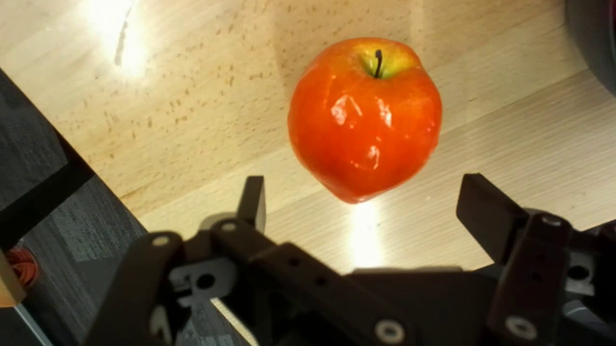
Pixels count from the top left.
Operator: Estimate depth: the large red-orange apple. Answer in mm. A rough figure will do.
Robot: About 161 millimeters.
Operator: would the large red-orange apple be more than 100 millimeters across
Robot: No.
